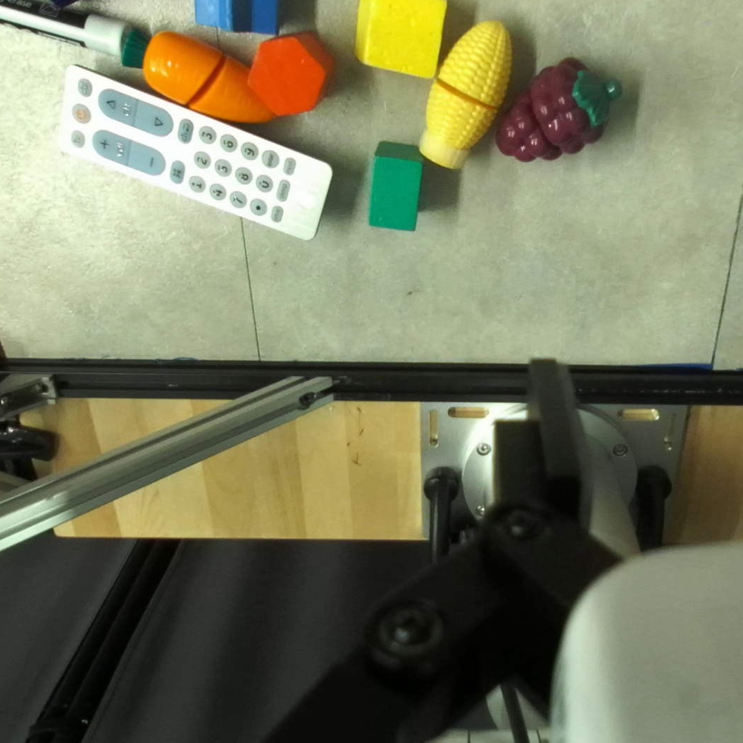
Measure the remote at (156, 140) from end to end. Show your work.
Real size: about 14.9 cm
Endpoints: (62, 105), (323, 203)
Size in the image = sqrt((323 - 62)^2 + (203 - 105)^2) = 279 px
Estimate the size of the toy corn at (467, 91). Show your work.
Real size: about 7.8 cm
Endpoints: (433, 161), (501, 24)
Size in the image = sqrt((501 - 433)^2 + (161 - 24)^2) = 153 px
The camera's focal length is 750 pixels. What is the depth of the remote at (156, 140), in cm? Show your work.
Distance = focal length * real size / size in the image = 750 * 14.9 / 279 = 40.1 cm
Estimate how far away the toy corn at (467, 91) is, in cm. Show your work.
Distance = focal length * real size / size in the image = 750 * 7.8 / 153 = 38.2 cm
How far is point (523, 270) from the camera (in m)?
0.479
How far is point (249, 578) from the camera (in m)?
1.125
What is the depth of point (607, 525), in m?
0.425
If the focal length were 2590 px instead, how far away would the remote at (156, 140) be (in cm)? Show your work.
Distance = focal length * real size / size in the image = 2590 * 14.9 / 279 = 138.3 cm
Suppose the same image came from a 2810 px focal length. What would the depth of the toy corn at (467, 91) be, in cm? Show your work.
Distance = focal length * real size / size in the image = 2810 * 7.8 / 153 = 143.3 cm
